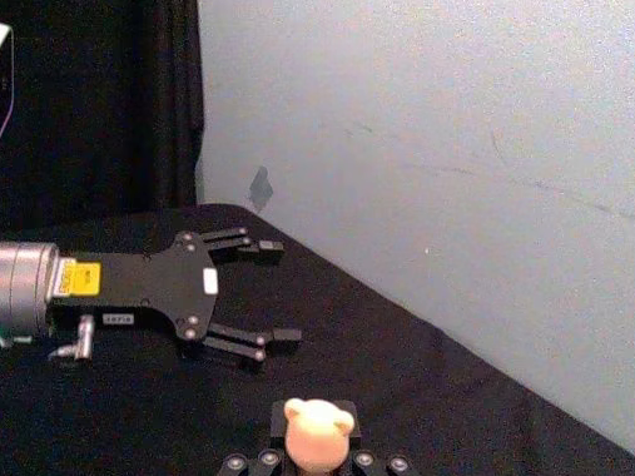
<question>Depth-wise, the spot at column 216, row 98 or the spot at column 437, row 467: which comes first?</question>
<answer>spot at column 437, row 467</answer>
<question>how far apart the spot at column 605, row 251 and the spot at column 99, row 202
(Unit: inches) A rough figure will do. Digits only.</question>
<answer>31</answer>
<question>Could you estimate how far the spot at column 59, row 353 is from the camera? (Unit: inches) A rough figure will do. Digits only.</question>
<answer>10</answer>
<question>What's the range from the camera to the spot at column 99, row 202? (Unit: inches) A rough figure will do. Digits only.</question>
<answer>35</answer>
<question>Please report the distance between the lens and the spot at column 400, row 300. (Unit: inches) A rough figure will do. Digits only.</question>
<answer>23</answer>
